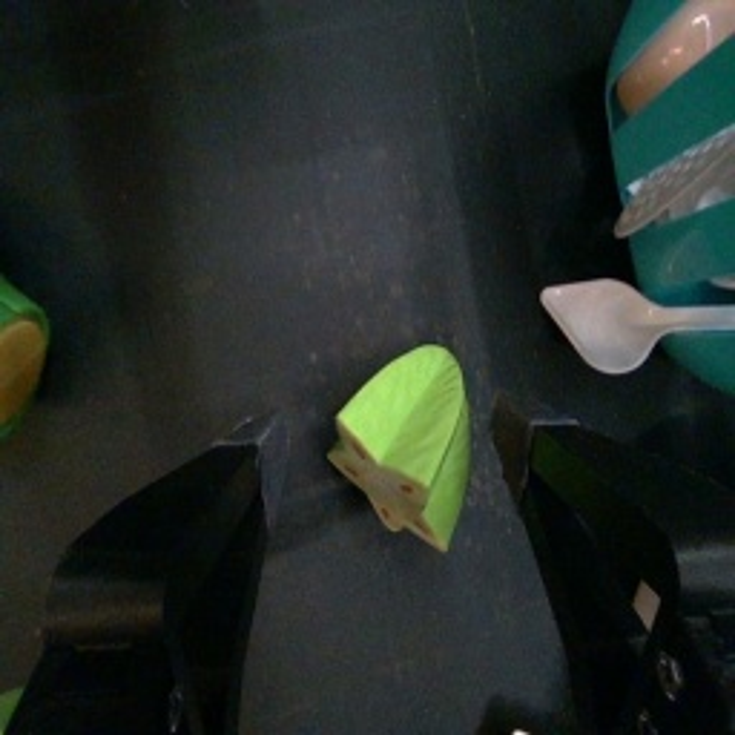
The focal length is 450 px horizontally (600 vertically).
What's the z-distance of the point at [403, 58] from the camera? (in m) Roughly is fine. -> 0.20
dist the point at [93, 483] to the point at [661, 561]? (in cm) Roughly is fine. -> 18
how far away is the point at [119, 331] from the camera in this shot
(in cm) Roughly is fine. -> 17
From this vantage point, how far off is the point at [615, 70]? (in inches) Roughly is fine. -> 8
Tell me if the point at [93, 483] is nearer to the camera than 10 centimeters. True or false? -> false
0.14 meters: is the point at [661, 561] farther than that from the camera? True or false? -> false
